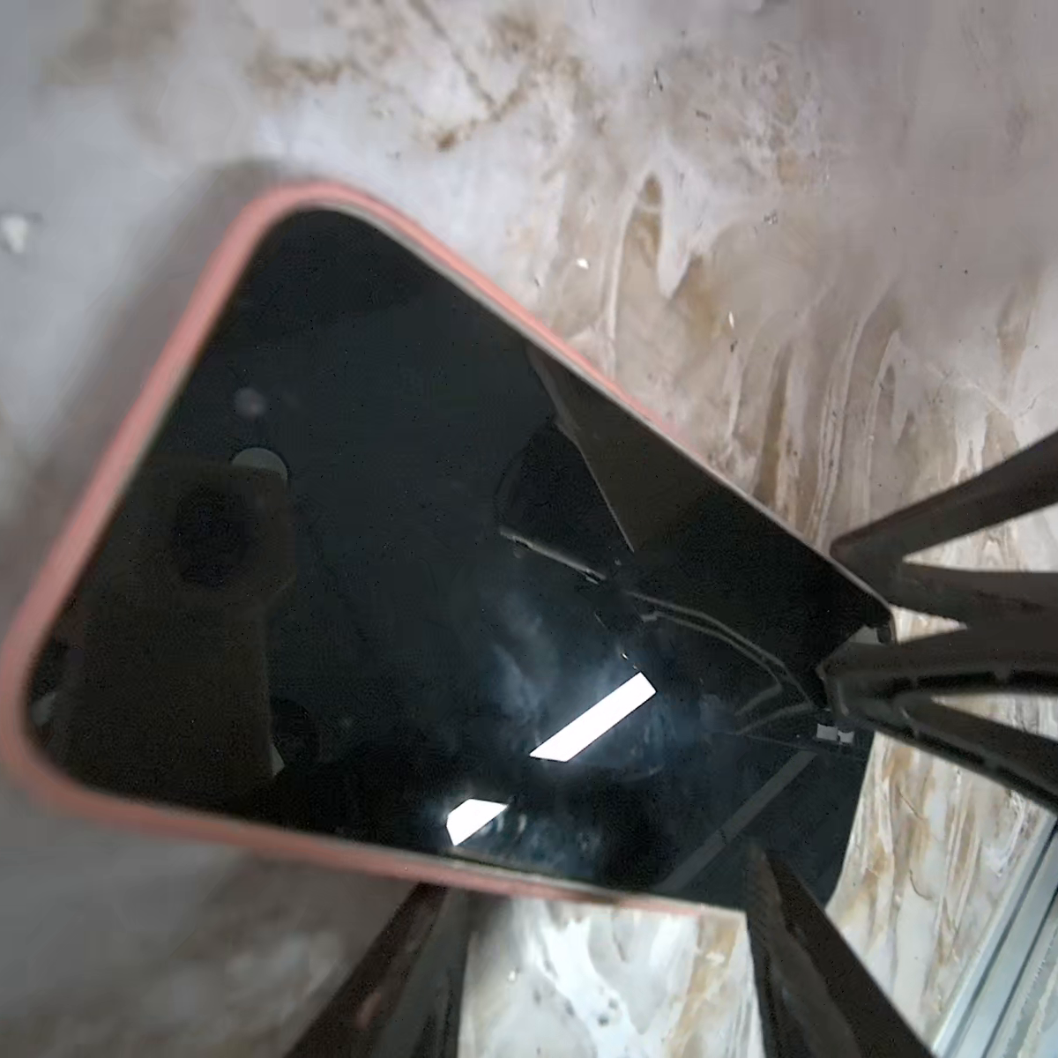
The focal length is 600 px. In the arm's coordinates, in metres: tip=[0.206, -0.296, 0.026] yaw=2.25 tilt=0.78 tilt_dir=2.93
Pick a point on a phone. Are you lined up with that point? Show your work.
Phone: pixel (411, 629)
Where the gripper would land, going straight down: (560, 869)
Offset right in the image: about -0.027 m
Offset up in the image: about 0.041 m
Image right, in the arm's axes = (cos(yaw), sin(yaw)) = (cos(2.25), sin(2.25)) = (-0.628, 0.778)
Image up, in the arm's axes = (-sin(yaw), cos(yaw)) = (-0.778, -0.628)
Move = offset right * image right + offset up * image up = -0.027 * (-0.628, 0.778) + 0.041 * (-0.778, -0.628) = (-0.015, -0.047) m
New position = tip + move = (0.206, -0.296) + (-0.015, -0.047) = (0.191, -0.343) m
Distance to move = sqrt((-0.015)^2 + (-0.047)^2) = 0.049 m
Lined up (within 0.02 m)? 0.049 >= 0.02, so no
